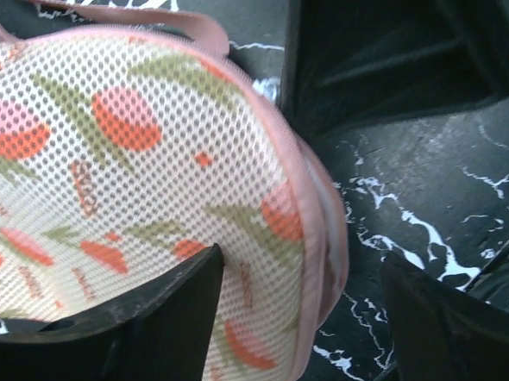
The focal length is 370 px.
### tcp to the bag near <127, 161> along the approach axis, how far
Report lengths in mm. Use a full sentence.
Counting only the direction the gripper points, the bag near <127, 161> is ahead of the jaw tips by 23mm.

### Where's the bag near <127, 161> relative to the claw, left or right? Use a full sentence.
To line up with the bag near <127, 161>, the gripper must shift left.

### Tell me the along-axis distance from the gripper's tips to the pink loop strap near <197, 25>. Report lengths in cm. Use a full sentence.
Moving straight along its axis, the tool tip reaches the level of the pink loop strap near <197, 25> after 11.5cm.

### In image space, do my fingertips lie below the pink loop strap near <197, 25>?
Yes.

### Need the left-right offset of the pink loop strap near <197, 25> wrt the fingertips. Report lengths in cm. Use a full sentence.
The horizontal offset in the image from the tool tip to the pink loop strap near <197, 25> is 5.4cm to the left.

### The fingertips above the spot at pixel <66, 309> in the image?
Yes.

